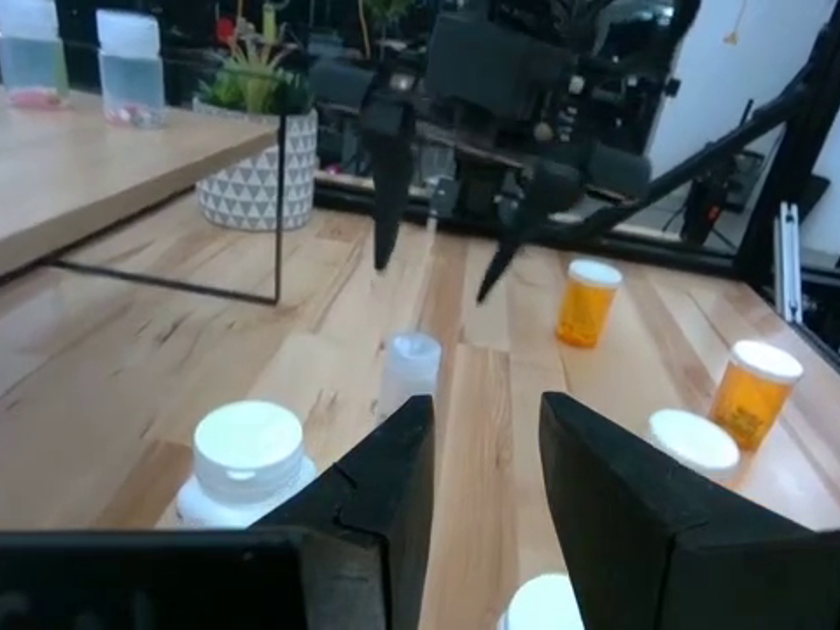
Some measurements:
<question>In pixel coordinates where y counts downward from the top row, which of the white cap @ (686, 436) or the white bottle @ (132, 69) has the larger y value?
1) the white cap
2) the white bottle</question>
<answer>1)</answer>
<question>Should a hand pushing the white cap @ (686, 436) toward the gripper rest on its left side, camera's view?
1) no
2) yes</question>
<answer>1)</answer>
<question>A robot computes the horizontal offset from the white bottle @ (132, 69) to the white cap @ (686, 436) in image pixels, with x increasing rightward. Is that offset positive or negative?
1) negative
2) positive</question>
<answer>2)</answer>
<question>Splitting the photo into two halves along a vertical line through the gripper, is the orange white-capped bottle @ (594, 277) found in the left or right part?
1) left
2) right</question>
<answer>2)</answer>
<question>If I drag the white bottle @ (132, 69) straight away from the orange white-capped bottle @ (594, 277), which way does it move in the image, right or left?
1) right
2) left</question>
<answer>2)</answer>
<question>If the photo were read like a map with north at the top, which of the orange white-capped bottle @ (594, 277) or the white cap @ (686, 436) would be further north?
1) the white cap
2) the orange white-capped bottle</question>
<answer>2)</answer>
